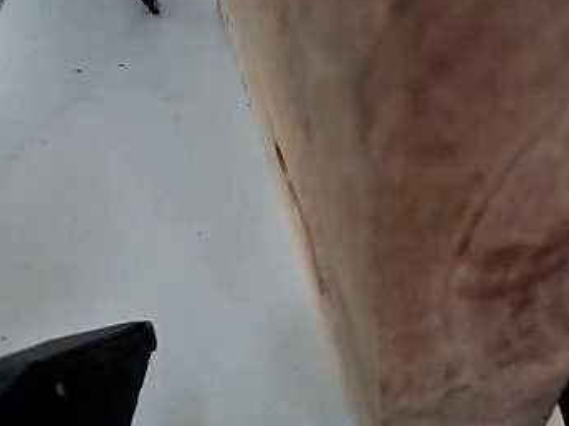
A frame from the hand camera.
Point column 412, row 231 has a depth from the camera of 48 mm.
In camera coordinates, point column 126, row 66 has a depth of 221 mm.
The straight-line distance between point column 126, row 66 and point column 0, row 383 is 176 mm.
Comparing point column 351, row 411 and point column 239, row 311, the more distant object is point column 239, row 311.
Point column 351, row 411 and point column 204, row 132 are 116 mm apart.
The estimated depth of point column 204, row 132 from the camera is 184 mm.
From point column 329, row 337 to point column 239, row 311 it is 25 mm.
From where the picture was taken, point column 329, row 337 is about 115 mm away.
